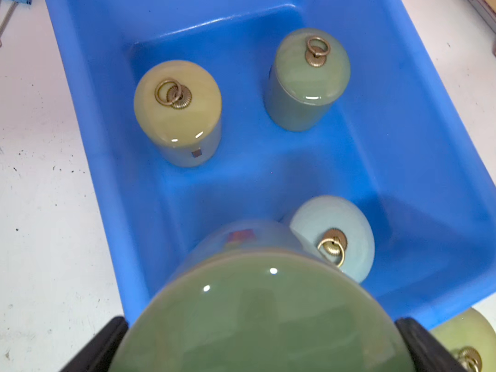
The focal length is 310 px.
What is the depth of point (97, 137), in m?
0.235
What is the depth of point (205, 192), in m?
0.357
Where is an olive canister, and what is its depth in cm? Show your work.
Pixel: (311, 64)
Edges: (271, 69), (342, 92)
Span in the image = √((342 − 271)² + (92 − 69)²) = 75 px
True span ≈ 7.5 cm
Depth = focal length × true span ÷ span in the image = 310 × 7.5 ÷ 75 = 31.0 cm
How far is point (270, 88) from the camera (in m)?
0.341
